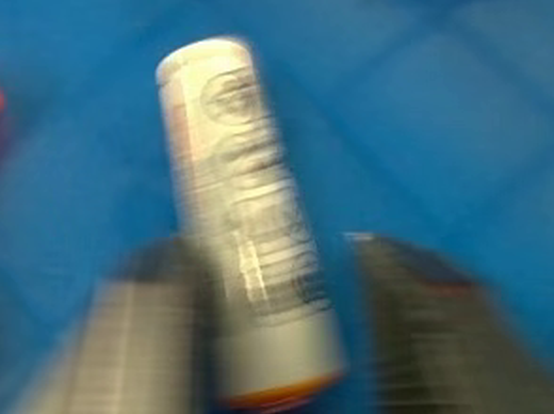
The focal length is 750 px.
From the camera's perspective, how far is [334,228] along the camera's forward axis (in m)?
0.114

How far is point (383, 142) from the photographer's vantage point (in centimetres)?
11.8

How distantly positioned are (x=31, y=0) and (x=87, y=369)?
7.9cm

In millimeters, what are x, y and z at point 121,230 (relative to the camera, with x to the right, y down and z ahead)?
(-24, 4, 112)

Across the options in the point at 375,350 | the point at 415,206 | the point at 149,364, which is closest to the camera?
the point at 149,364

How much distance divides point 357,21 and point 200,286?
0.194 feet

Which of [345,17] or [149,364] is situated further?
[345,17]

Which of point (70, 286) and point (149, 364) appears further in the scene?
point (70, 286)

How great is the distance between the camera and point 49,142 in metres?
0.116

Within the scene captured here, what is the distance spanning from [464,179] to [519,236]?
0.011 m

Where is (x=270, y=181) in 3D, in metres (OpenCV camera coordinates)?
(-0.001, -0.004, 0.106)

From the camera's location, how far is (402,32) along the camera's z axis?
12.4cm

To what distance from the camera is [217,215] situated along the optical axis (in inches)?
4.08

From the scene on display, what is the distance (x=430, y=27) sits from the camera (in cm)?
12.4

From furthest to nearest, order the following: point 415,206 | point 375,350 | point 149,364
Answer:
point 415,206 > point 375,350 > point 149,364

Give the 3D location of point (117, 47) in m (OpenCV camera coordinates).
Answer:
(-0.026, -0.026, 0.121)

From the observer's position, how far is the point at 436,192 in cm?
11.6

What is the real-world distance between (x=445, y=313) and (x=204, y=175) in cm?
4.2

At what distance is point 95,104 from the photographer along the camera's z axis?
118 mm

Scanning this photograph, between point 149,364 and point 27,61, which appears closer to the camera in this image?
point 149,364

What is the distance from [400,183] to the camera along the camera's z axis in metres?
0.116
